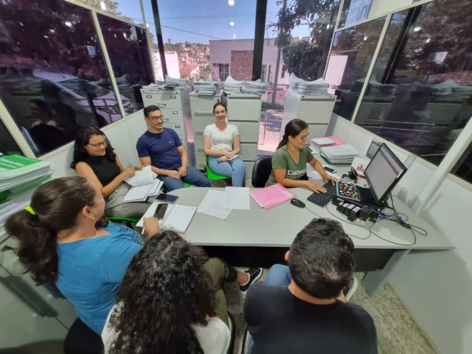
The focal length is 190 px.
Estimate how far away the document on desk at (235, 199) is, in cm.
146.8
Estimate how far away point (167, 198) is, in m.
1.459
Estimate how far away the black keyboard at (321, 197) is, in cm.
147.5
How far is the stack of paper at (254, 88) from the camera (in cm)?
249.6
